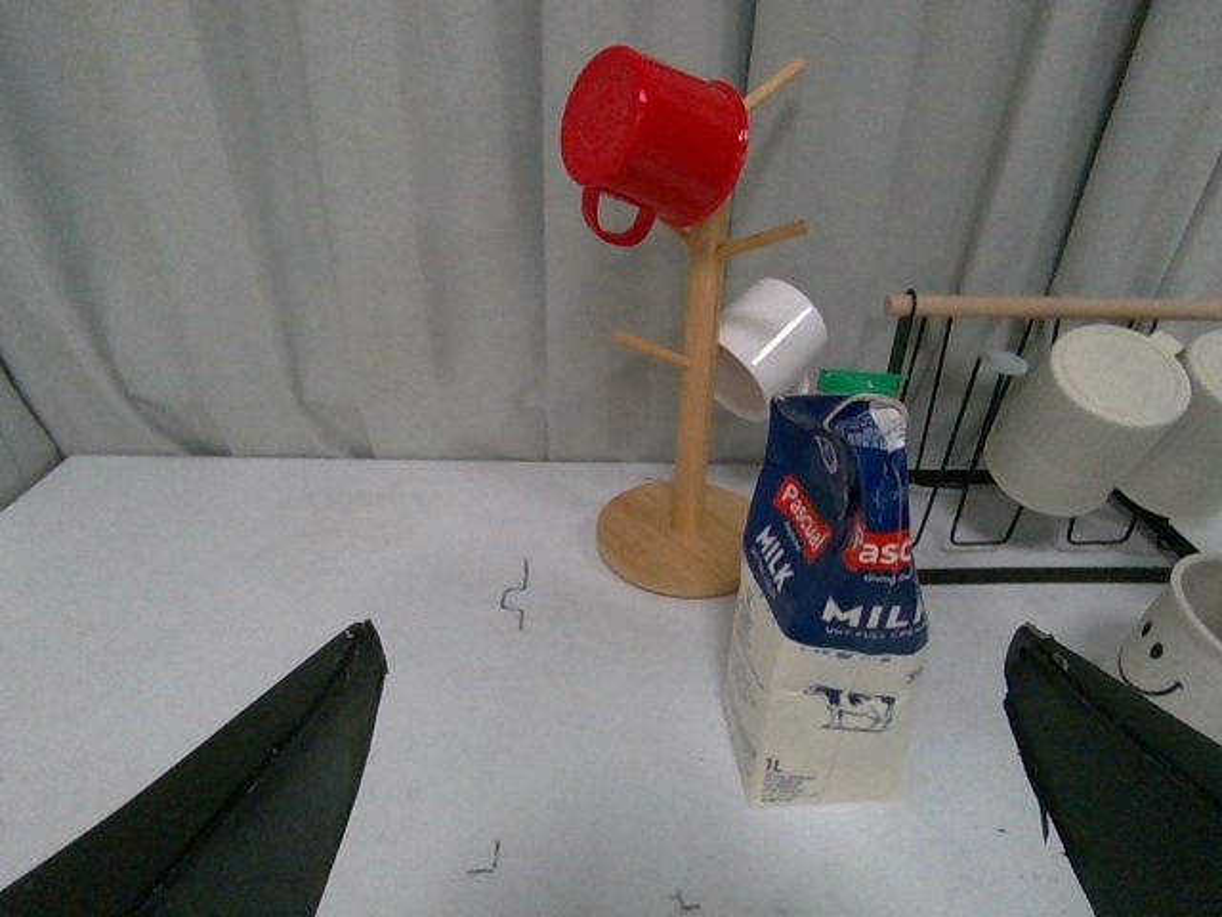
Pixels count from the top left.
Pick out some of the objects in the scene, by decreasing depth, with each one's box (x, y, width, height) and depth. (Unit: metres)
1. black dish rack: [886, 290, 336, 295]; 0.576 m
2. wooden mug tree: [596, 57, 214, 541]; 0.527 m
3. gray curtain: [0, 0, 1222, 499]; 0.506 m
4. white mug: [714, 279, 113, 143]; 0.473 m
5. white mug: [985, 325, 206, 191]; 0.414 m
6. white mug: [1117, 554, 105, 187]; 0.363 m
7. red mug: [561, 46, 187, 200]; 0.339 m
8. milk carton: [724, 395, 204, 411]; 0.301 m

